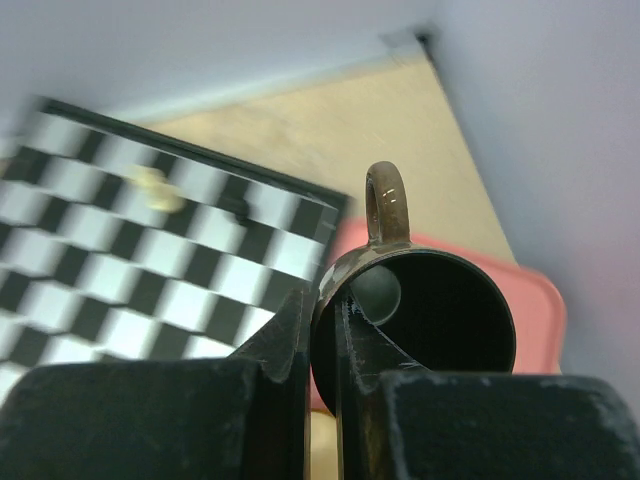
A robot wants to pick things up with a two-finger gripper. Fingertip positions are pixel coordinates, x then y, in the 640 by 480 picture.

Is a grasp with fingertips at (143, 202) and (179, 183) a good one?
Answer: Yes

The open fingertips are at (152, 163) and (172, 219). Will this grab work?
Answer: Yes

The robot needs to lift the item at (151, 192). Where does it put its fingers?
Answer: [[144, 167], [176, 216]]

